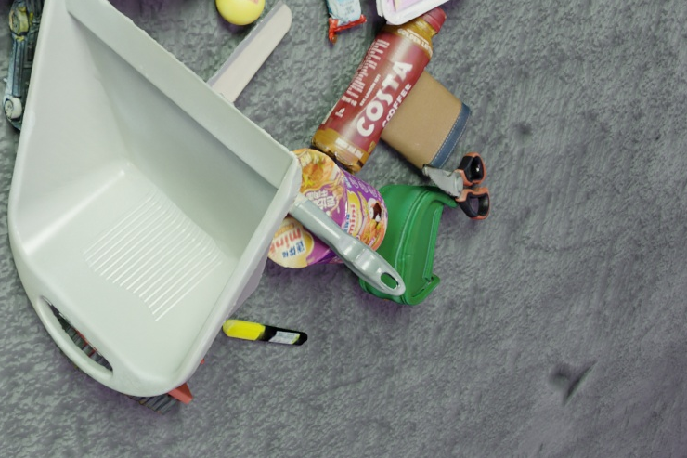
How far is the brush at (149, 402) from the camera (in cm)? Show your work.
Edge pixels: (63, 328), (192, 398)
Real size across the view ≈ 13.3 cm
Apparent size = √((192 − 63)² + (398 − 328)²) = 147 px
Focal length ≈ 850 px
Distance from the camera = focal length × real size ÷ apparent size = 850 × 13.3 ÷ 147 = 76.9 cm
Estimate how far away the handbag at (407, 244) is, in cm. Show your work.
Edge pixels: (422, 186), (397, 303)
Real size across the view ≈ 13.1 cm
Apparent size = √((422 − 397)² + (303 − 186)²) = 120 px
Distance from the camera = focal length × real size ÷ apparent size = 850 × 13.1 ÷ 120 = 92.8 cm
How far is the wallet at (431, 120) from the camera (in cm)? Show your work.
Edge pixels: (451, 92), (405, 159)
Real size across the view ≈ 8.5 cm
Apparent size = √((451 − 405)² + (159 − 92)²) = 81 px
Distance from the camera = focal length × real size ÷ apparent size = 850 × 8.5 ÷ 81 = 89.2 cm
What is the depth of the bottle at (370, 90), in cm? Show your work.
Edge pixels: (437, 7), (338, 162)
Real size across the view ≈ 17.8 cm
Apparent size = √((437 − 338)² + (162 − 7)²) = 184 px
Distance from the camera = focal length × real size ÷ apparent size = 850 × 17.8 ÷ 184 = 82.2 cm
